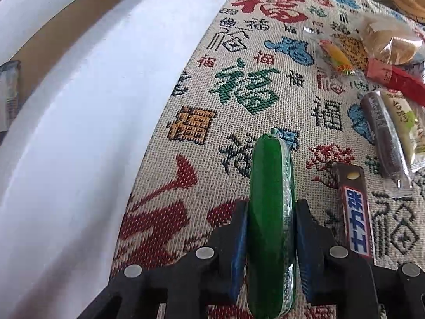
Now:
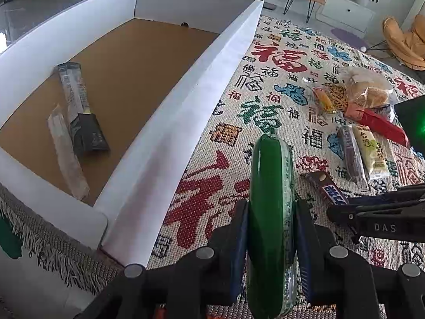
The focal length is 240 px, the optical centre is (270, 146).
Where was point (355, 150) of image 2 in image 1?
[391, 131]
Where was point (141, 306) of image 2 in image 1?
on the gripper
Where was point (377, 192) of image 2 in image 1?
[421, 189]
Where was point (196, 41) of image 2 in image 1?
hidden
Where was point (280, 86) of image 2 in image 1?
[272, 41]
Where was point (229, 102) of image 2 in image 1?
[198, 73]
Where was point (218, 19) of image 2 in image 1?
out of view
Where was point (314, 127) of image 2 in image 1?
[327, 96]
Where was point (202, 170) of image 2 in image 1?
[155, 195]
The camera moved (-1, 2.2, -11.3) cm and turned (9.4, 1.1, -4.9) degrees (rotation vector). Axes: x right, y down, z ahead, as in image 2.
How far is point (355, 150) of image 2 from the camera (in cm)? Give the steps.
In image 1: (391, 131)
Lens distortion: too large to triangulate
Estimated depth ≈ 31.5 cm
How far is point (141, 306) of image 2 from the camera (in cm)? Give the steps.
In image 1: it moves with the camera, so can't triangulate
Estimated depth ≈ 5.2 cm
